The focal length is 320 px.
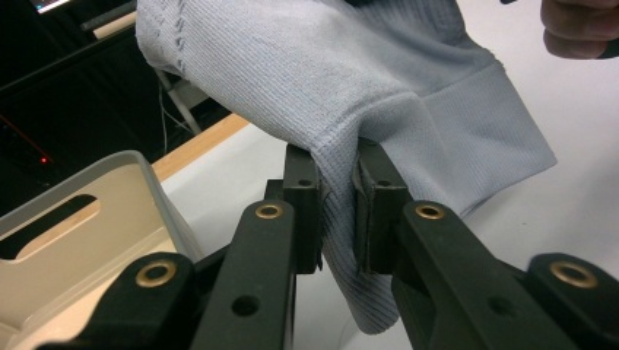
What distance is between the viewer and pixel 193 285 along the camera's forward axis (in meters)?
0.062

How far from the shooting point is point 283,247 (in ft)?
0.207

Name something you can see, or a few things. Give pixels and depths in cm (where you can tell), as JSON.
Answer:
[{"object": "garment", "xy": [340, 183], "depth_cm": 9.9}, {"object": "beige plastic tub", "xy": [73, 219]}]

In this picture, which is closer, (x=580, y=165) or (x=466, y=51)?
(x=466, y=51)

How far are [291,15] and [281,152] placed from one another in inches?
9.36

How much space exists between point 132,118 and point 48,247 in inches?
56.19

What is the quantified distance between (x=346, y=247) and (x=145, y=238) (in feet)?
0.882

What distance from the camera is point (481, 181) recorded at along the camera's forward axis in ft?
0.471

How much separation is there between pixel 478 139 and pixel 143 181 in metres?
0.258

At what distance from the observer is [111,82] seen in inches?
56.15

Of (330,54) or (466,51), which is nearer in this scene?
(330,54)

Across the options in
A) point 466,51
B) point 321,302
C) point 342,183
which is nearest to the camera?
point 342,183

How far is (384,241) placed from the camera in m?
0.085

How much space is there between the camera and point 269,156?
0.350 meters

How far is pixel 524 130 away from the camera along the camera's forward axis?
158mm

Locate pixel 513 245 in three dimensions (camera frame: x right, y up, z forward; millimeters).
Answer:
(129, -45, 196)

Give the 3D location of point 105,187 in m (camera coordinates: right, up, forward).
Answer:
(-0.173, -0.011, 0.269)

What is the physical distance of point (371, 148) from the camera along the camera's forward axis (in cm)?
10.4
